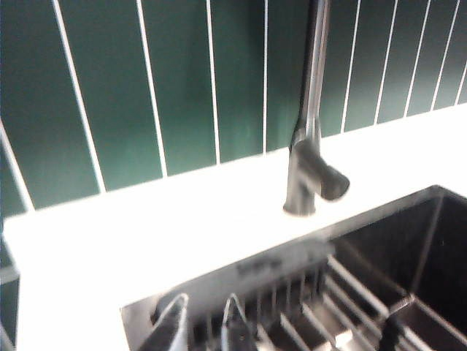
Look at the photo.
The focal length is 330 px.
The distance from the fingertips to the faucet at pixel (311,177) is 312 millimeters.
